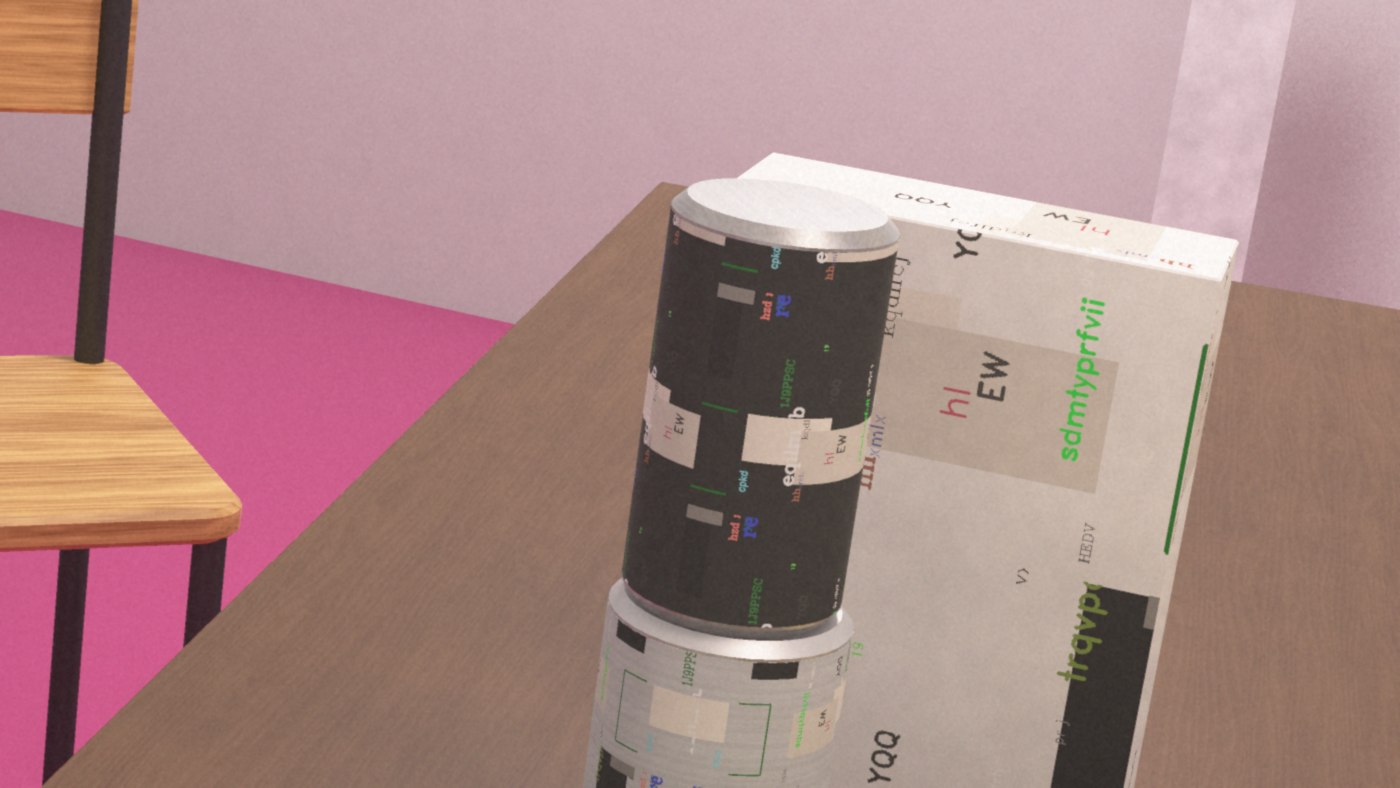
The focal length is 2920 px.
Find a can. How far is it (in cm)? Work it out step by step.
Position in the image: (758, 405)
Opposite edges: (726, 635), (790, 183)
Apparent span = sqrt((790 - 726)^2 + (635 - 183)^2) = 457 px
Physical span: about 13.3 cm
Depth = focal length * physical span / apparent span = 2920 * 13.3 / 457 = 85.0 cm
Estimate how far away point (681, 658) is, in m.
0.841
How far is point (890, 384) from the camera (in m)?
0.963
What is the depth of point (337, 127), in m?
4.701
